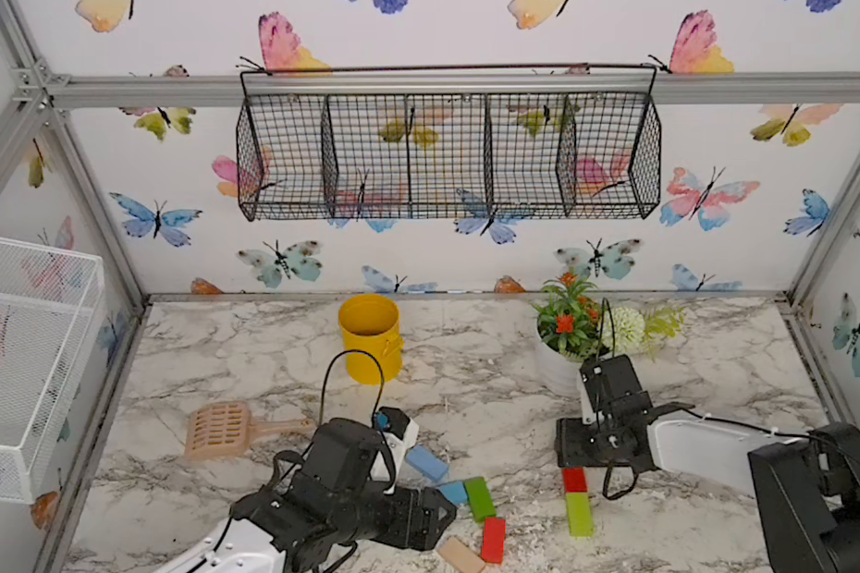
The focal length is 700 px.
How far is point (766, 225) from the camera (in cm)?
116.5
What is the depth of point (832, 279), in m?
1.21
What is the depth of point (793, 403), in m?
1.09
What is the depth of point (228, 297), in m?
1.27
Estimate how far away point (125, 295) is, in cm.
122.6
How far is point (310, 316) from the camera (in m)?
1.22
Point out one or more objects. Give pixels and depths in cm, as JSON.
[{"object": "lime green block", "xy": [579, 503], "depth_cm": 97.6}, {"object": "yellow cup", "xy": [373, 331], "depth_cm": 104.0}, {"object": "pink plastic scoop", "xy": [216, 430], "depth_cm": 103.7}, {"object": "natural wood block", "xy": [465, 560], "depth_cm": 92.4}, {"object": "dark green block", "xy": [481, 506], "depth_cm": 97.6}]
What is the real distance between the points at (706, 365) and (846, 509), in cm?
60.2
